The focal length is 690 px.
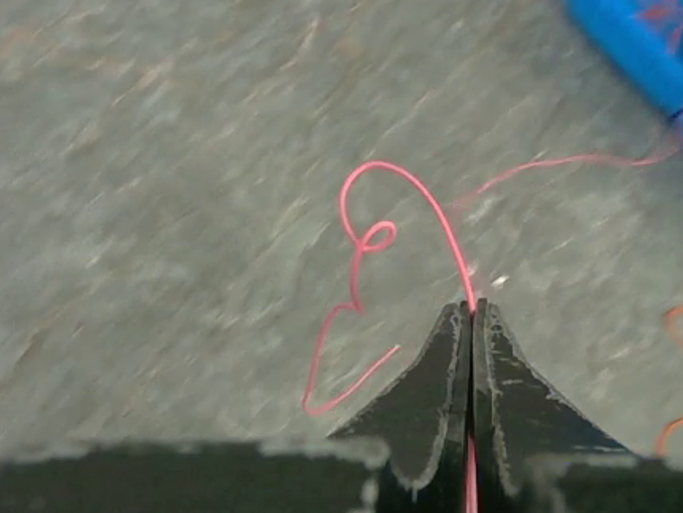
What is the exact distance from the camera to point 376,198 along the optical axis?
0.49m

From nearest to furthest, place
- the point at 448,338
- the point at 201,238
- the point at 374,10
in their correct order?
1. the point at 448,338
2. the point at 201,238
3. the point at 374,10

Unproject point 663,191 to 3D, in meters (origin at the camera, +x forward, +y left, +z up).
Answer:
(0.556, -0.279, 0.056)

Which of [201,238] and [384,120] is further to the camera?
[384,120]

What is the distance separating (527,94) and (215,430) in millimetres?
356

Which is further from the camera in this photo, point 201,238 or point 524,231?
point 524,231

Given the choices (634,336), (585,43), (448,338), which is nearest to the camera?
(448,338)

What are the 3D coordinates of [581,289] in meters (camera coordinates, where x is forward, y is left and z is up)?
(0.501, -0.183, -0.025)

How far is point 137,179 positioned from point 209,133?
5.6cm

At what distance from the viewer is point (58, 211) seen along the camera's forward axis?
437 millimetres

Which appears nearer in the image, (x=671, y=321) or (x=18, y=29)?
(x=18, y=29)

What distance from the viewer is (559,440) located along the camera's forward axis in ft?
0.25

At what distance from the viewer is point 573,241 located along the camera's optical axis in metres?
0.52

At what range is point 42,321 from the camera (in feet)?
1.35

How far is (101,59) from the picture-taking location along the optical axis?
478 millimetres

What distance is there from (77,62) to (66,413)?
0.22 metres

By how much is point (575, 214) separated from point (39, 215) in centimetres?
36.7

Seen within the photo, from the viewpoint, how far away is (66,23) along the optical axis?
482 millimetres

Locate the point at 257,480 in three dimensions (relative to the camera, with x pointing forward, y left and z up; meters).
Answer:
(0.035, 0.004, -0.011)

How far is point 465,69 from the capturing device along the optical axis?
55.1cm

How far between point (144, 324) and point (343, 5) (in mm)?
287

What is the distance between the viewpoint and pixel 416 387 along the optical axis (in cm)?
9.8
